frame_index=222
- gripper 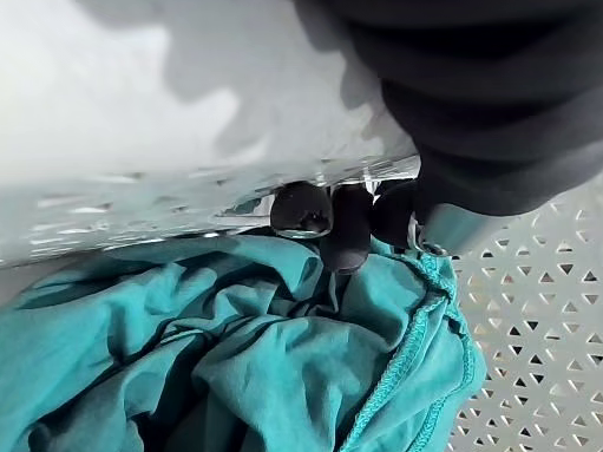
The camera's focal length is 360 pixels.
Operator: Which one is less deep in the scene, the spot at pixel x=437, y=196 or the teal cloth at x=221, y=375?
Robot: spot at pixel x=437, y=196
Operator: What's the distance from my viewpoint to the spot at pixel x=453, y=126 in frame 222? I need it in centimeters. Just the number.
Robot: 5.4
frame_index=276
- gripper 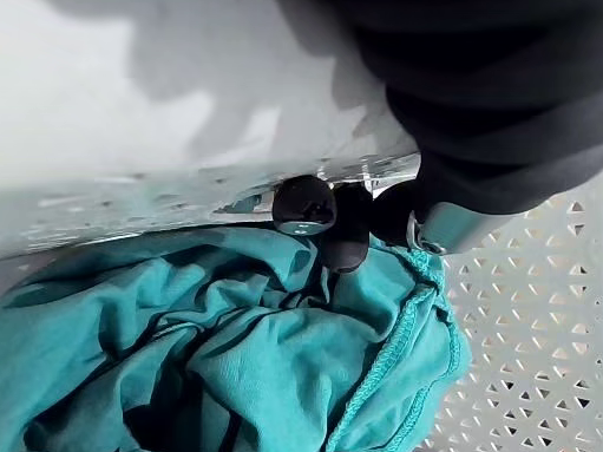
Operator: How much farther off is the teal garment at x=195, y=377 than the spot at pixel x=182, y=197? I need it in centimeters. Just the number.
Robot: 4.7
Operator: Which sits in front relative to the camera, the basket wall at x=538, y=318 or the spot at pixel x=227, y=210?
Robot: spot at pixel x=227, y=210
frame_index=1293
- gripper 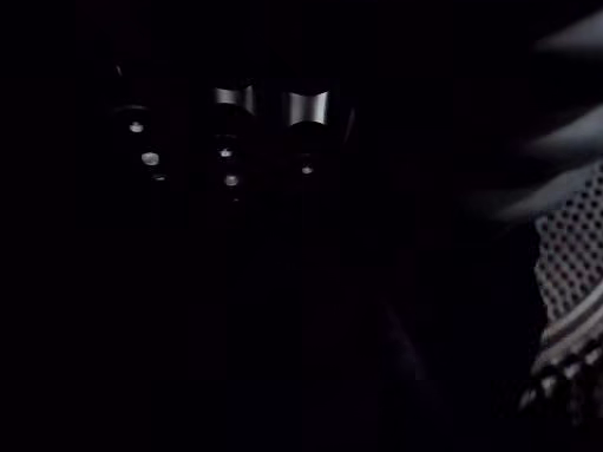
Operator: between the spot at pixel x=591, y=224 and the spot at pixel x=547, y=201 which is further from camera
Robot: spot at pixel x=591, y=224
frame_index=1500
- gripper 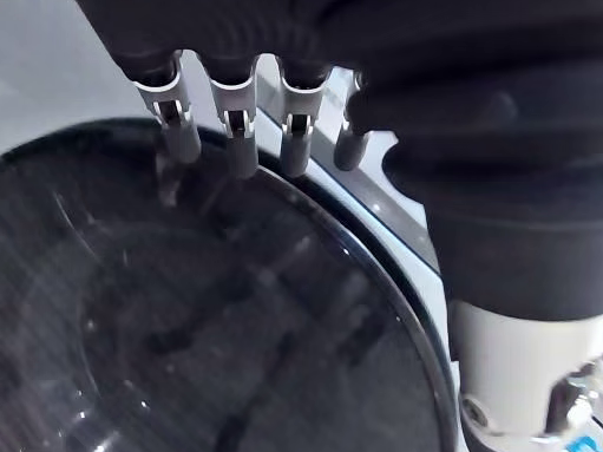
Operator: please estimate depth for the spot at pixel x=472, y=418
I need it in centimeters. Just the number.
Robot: 10.7
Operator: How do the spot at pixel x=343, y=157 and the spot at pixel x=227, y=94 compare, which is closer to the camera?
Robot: spot at pixel x=227, y=94
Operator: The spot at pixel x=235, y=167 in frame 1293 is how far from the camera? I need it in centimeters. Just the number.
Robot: 11.9
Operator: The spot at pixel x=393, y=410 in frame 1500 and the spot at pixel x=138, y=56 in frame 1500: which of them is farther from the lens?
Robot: spot at pixel x=393, y=410 in frame 1500
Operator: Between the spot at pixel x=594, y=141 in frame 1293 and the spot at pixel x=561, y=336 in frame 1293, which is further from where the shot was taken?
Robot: spot at pixel x=561, y=336 in frame 1293
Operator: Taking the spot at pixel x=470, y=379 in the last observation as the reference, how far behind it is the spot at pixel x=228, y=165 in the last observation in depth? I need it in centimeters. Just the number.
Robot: 9.3
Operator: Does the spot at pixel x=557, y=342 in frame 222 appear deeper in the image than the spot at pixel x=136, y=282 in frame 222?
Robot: yes
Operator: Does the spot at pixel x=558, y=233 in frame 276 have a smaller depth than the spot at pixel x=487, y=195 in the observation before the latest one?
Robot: no
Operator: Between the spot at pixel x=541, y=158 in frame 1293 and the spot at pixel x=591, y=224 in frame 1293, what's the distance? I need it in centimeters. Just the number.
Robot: 42.3
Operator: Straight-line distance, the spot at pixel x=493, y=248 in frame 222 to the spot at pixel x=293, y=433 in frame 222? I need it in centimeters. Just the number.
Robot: 14.9
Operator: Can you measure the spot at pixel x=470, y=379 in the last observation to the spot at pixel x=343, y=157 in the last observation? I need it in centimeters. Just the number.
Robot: 11.3
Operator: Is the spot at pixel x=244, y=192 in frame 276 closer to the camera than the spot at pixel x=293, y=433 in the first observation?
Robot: yes
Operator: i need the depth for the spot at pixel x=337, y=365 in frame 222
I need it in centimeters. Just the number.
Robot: 14.1
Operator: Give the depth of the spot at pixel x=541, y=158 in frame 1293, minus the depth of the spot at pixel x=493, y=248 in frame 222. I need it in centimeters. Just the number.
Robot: -13.4
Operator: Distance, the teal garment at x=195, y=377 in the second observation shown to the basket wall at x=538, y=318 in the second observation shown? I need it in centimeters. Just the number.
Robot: 18.6
